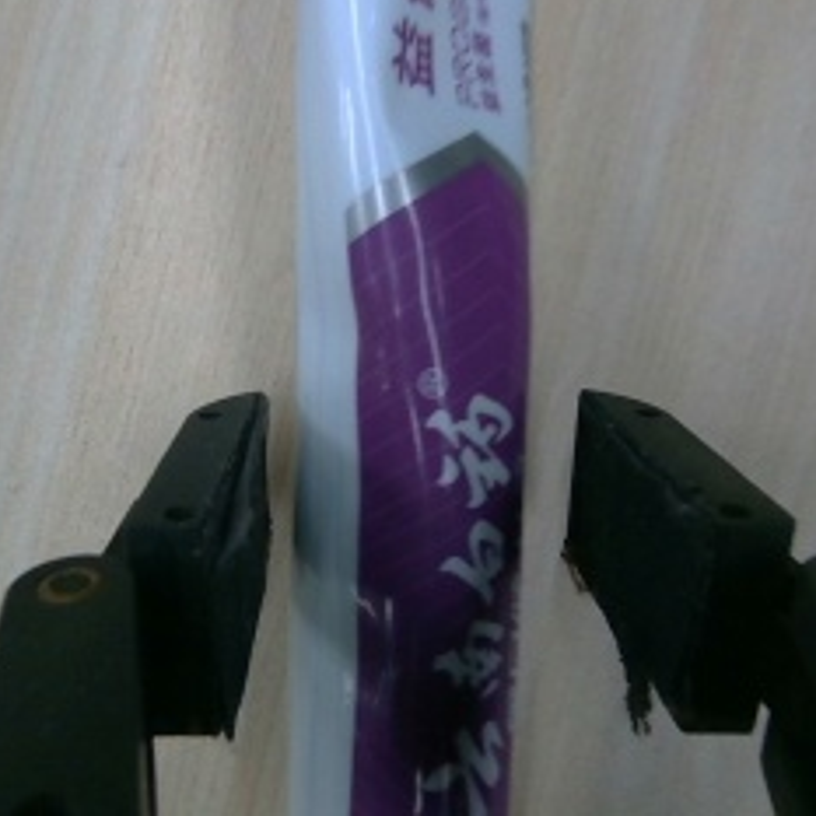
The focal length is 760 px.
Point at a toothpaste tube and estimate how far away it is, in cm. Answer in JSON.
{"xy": [415, 138], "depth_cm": 8.7}
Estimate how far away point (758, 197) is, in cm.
11.9
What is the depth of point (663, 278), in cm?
11.9
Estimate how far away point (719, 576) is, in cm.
6.8
